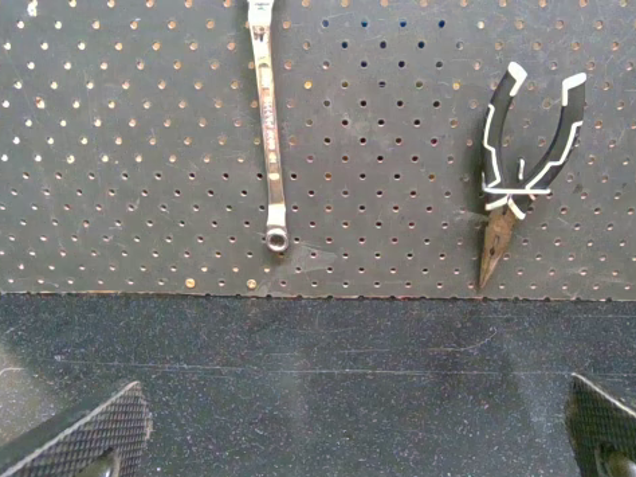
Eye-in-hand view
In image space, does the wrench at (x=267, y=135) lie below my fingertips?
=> no
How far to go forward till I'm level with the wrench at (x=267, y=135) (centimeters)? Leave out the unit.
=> 23.5
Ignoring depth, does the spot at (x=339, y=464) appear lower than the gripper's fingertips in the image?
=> yes
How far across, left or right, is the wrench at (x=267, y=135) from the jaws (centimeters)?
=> left: 7.1
